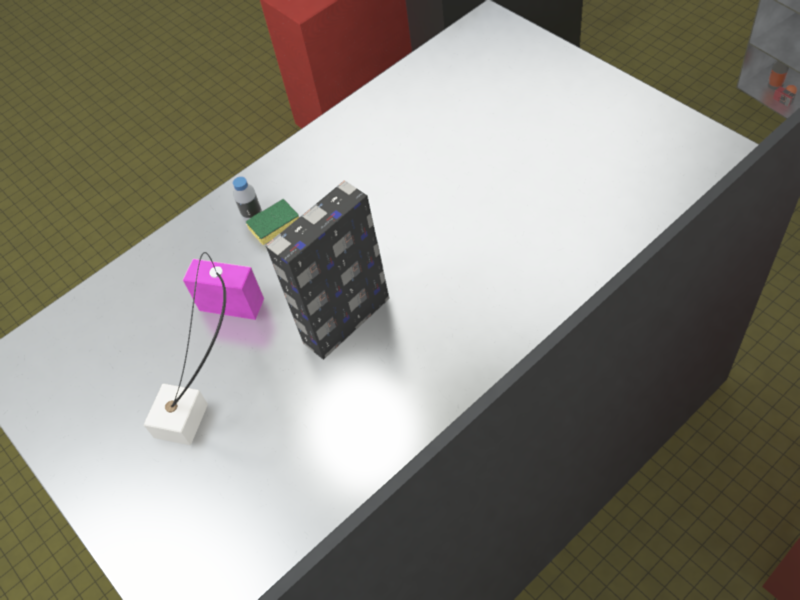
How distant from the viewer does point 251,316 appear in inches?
67.21

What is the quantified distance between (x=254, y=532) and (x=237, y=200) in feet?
2.33

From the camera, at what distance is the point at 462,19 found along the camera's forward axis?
2189 mm

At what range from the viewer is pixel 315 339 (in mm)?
1586

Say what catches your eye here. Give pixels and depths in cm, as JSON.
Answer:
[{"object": "sponge", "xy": [272, 221], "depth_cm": 183.1}]

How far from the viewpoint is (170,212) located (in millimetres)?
3137

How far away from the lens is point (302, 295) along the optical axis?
4.836 ft

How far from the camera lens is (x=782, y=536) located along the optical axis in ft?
7.30

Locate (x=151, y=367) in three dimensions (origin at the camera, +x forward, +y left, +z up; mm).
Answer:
(1680, 487, -132)

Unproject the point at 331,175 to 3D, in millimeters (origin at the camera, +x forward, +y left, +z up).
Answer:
(1924, 154, 280)

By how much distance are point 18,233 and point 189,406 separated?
6.428 feet

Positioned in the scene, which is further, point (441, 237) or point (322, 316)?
point (441, 237)

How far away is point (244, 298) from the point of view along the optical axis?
1.66 meters

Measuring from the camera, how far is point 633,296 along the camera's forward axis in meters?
1.46

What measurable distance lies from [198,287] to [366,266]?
0.34 m

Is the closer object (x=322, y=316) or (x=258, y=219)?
(x=322, y=316)

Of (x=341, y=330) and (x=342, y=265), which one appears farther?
(x=341, y=330)

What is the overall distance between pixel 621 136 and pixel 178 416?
1112mm
